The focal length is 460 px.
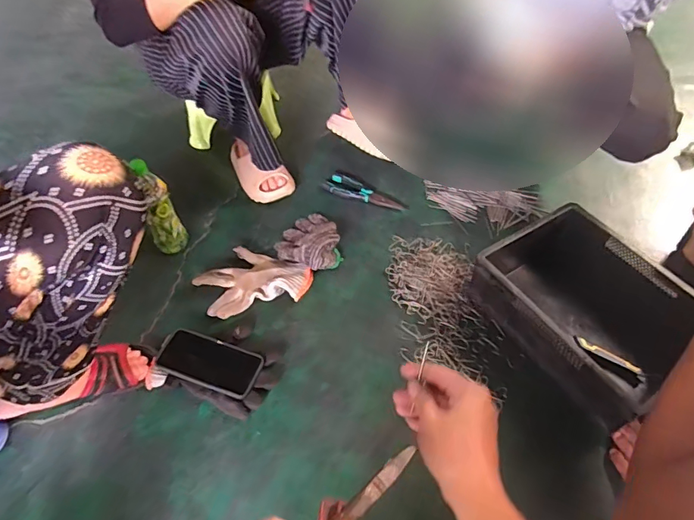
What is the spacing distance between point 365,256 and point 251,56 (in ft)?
1.390

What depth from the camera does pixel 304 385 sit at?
30.58 inches

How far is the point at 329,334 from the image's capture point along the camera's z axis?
840mm

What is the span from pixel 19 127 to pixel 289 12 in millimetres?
949

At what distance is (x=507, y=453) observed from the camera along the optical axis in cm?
74.1

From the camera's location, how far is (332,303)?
87.8 cm

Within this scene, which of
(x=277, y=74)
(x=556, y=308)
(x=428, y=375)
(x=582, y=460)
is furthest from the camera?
(x=277, y=74)

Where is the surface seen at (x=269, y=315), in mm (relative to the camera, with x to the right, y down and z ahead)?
(-146, 104, 875)

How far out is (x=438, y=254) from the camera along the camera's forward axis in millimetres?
930

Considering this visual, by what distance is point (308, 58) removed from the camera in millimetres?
1342

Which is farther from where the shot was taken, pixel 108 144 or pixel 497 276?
pixel 108 144

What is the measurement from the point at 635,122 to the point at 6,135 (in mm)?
1557

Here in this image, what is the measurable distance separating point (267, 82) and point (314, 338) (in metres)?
0.713

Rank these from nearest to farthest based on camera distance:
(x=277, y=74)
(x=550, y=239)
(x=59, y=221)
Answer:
(x=59, y=221) < (x=550, y=239) < (x=277, y=74)

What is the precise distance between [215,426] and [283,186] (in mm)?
531

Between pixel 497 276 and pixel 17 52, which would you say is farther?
pixel 17 52

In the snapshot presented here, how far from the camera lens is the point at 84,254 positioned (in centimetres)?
55.7

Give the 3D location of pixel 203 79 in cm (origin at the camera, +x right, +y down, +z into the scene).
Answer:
(-24.0, -30.1, 77.2)

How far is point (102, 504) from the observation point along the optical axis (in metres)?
0.667

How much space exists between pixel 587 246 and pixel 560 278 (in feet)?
0.256

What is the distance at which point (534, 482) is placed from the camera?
2.304 ft

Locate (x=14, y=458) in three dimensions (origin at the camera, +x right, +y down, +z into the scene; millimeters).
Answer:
(-518, 310, 722)

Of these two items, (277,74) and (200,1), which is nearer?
(200,1)
